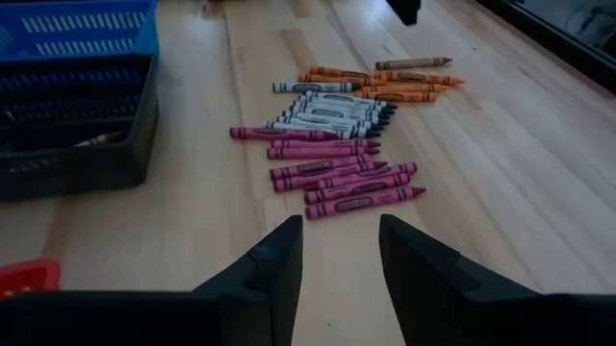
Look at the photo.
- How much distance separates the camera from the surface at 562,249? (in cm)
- 20.6 cm
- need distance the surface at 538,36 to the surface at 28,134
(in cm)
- 57.0 cm
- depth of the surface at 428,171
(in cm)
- 24.9 cm
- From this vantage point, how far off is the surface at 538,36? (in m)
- 0.402 m
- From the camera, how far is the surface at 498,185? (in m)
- 0.241 m
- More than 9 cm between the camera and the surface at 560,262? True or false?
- true
